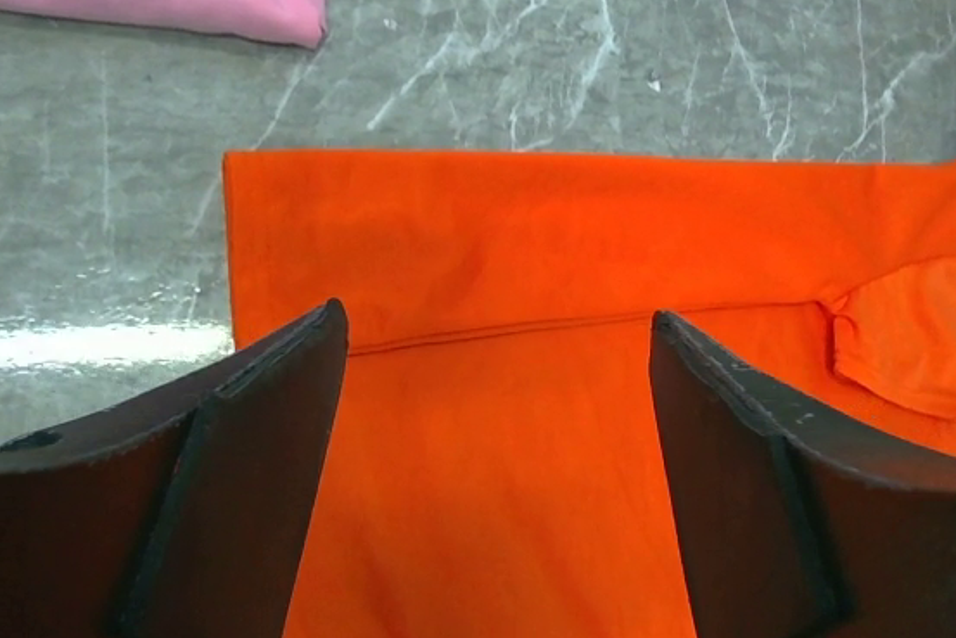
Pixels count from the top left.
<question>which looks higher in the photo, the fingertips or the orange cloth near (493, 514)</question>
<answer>the fingertips</answer>
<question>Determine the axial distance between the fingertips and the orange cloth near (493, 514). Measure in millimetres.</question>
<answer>26</answer>
